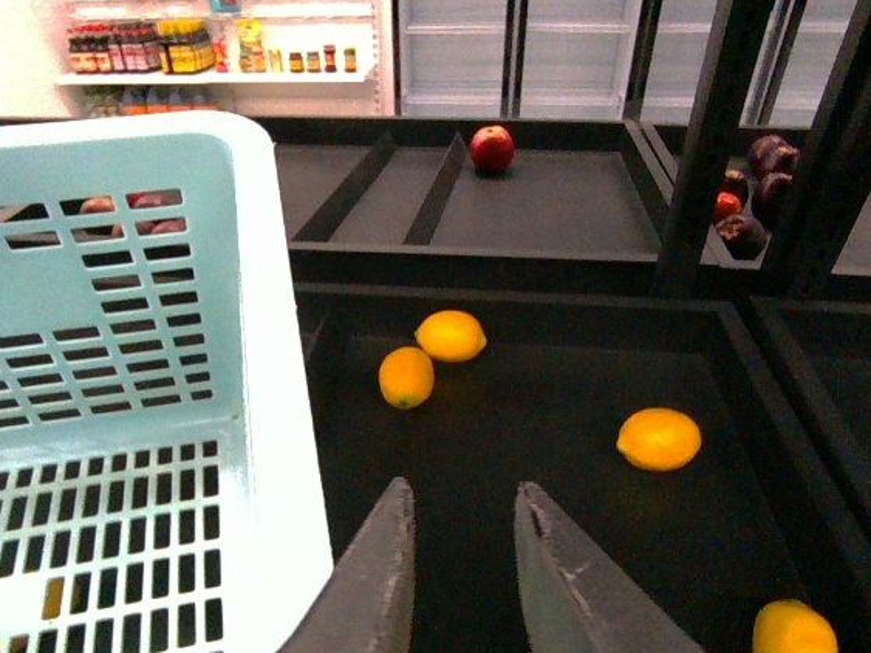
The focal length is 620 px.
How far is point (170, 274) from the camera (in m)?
0.323
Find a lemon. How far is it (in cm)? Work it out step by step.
Pixel: (658, 438)
Endpoints: (616, 440), (701, 440)
Size in pixels = 701 - 616 = 85 px
True size: about 8.8 cm
Depth = focal length * true size / size in pixels = 620 * 8.8 / 85 = 64.2 cm
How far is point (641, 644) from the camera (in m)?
0.065
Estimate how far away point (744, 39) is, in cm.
65.4
